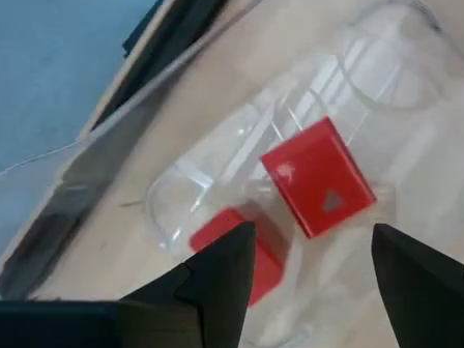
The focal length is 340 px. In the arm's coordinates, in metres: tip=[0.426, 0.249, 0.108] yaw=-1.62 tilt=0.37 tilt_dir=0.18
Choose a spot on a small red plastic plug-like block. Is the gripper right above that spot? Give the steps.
Small red plastic plug-like block: at (312, 168)
Where the gripper would land: (313, 214)
Error right in the image ≈ 0.000 m
Error up in the image ≈ 0.025 m
Image right, in the arm's axes = (cos(yaw), sin(yaw)) = (cos(-1.62), sin(-1.62)) = (-0.049, -0.999)
Image up, in the arm's axes = (-sin(yaw), cos(yaw)) = (0.999, -0.049)
Move = error right × image right + error up × image up = 0.000 × (-0.049, -0.999) + 0.025 × (0.999, -0.049) = (0.025, -0.001) m
Goal = tip + move = (0.426, 0.249) + (0.025, -0.001) = (0.451, 0.248) m
Distance to move = √(0.025² + (-0.001)²) = 0.025 m
Lined up (within 0.02 m)? 0.025 ≥ 0.02, so no
